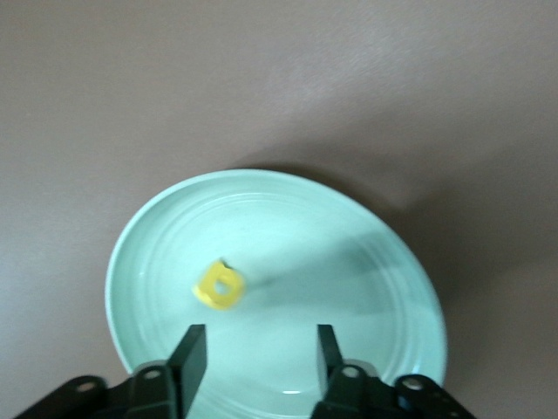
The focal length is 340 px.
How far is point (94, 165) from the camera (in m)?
0.213
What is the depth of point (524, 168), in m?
0.159
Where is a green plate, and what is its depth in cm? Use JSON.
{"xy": [316, 259], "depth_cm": 19.1}
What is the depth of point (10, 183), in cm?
23.3
